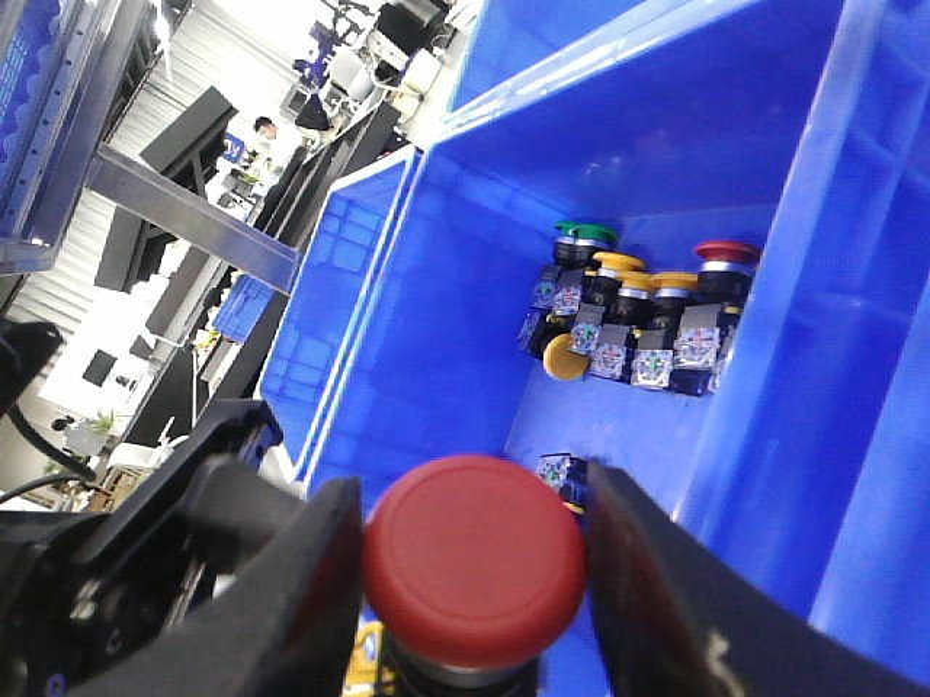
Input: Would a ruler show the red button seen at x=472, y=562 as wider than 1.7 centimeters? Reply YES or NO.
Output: YES
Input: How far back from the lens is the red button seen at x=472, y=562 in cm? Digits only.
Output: 10.7
